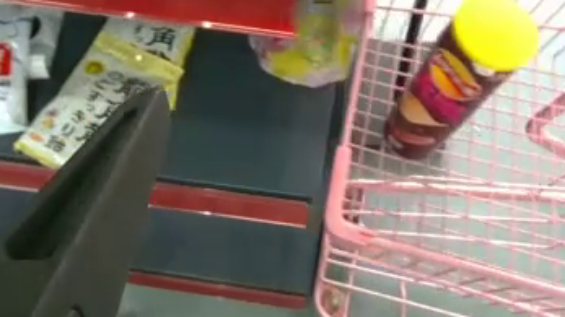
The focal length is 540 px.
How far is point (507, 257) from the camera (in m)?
1.133
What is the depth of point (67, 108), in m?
0.671
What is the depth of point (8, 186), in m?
0.705
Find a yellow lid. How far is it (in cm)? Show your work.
Position in the image: (497, 28)
Edges: (464, 1), (526, 63)
Apparent size = sqrt((526 - 464)**2 + (63 - 1)**2) = 88 px
True size ~ 6.7 cm
Depth = focal length * true size / apparent size = 540 * 6.7 / 88 = 41.1 cm
